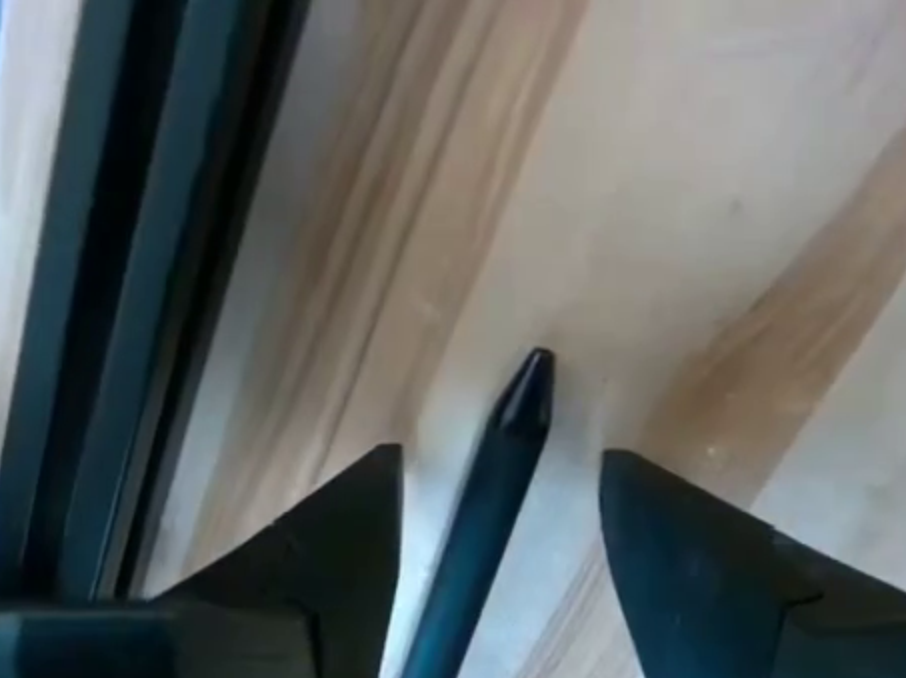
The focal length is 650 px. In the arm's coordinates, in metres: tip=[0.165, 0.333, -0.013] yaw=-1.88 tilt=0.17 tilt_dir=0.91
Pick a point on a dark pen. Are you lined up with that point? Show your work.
Dark pen: pixel (491, 481)
Going straight down, the gripper lands at: (514, 478)
Offset right in the picture ≈ -0.004 m
Offset up in the picture ≈ 0.000 m
Picture right, in the arm's axes = (cos(yaw), sin(yaw)) = (cos(-1.88), sin(-1.88)) = (-0.304, -0.953)
Picture up, in the arm's axes = (-sin(yaw), cos(yaw)) = (0.953, -0.304)
Move = offset right · picture right + offset up · picture up = -0.004 · (-0.304, -0.953) + 0.000 · (0.953, -0.304) = (0.001, 0.004) m
Target = tip + move = (0.165, 0.333) + (0.001, 0.004) = (0.166, 0.337) m
Distance to move = √(0.001² + 0.004²) = 0.004 m
Lined up (within 0.02 m)? 0.004 < 0.02, so yes
